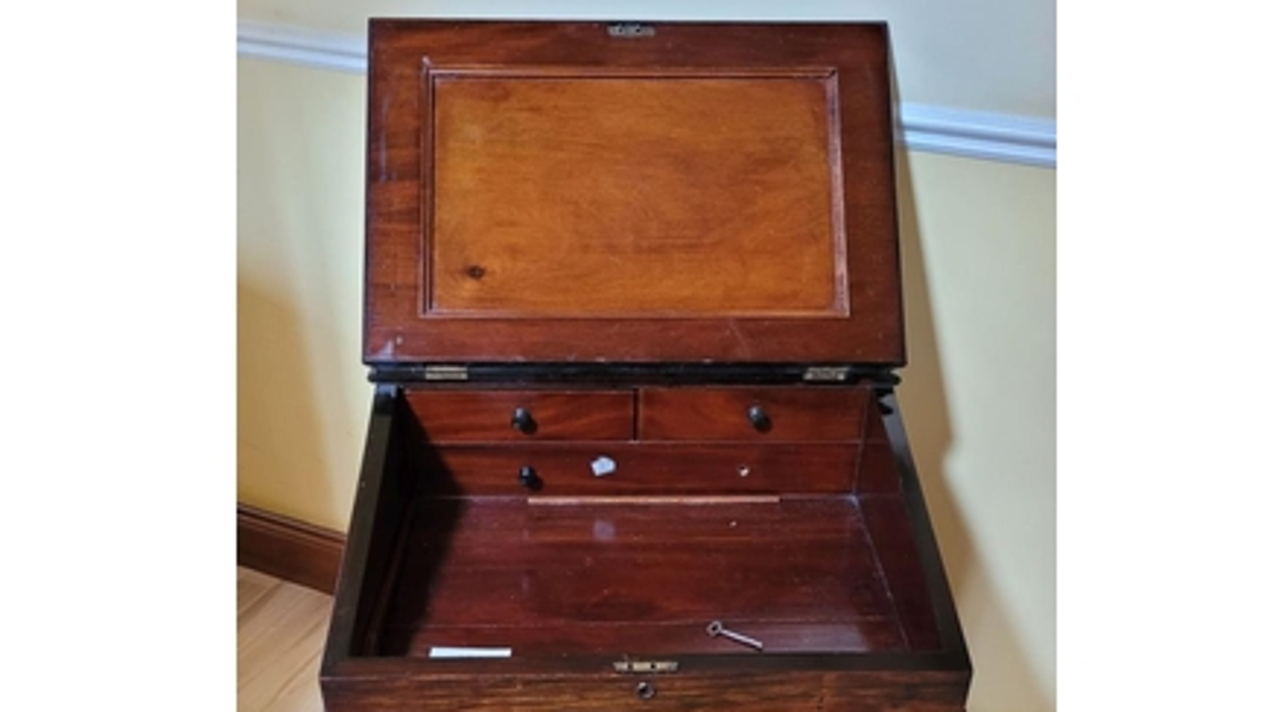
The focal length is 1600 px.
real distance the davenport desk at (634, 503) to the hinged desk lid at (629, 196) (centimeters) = 30
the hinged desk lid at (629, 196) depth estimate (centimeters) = 156
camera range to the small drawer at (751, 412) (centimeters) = 157
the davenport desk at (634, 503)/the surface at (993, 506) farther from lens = surface at (993, 506)
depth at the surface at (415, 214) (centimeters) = 155
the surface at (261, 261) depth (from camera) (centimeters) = 208
